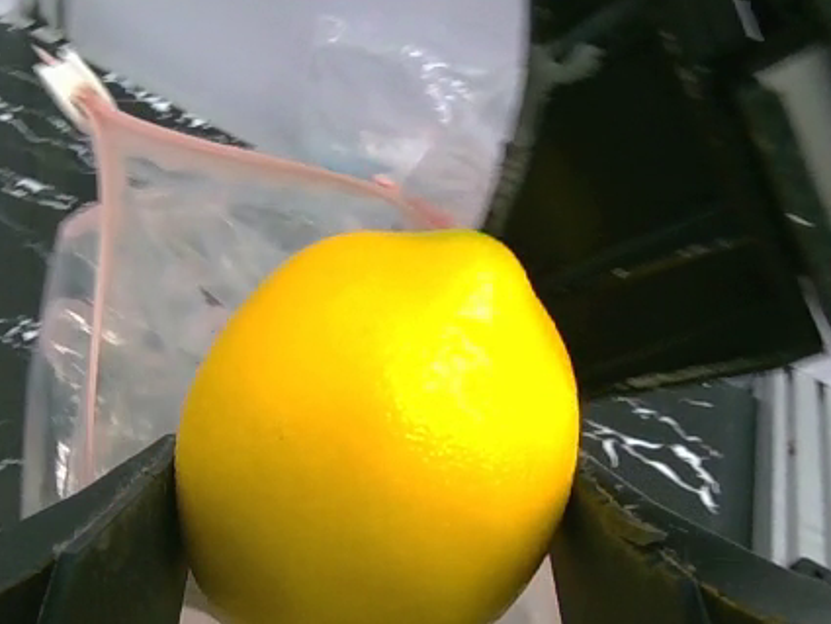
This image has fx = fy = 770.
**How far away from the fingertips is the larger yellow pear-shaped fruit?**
Something like 4.5 cm.

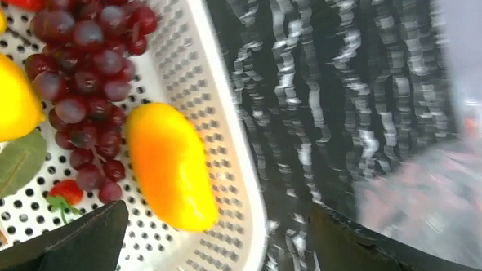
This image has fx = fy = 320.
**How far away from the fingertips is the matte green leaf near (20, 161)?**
Something like 19.2 cm.

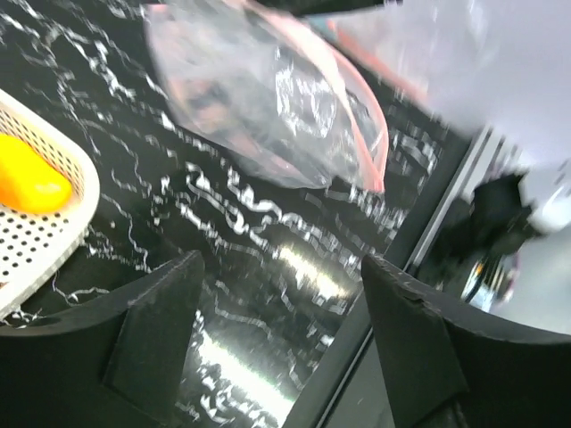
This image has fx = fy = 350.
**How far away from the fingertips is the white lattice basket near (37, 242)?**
Something like 34.3 cm.

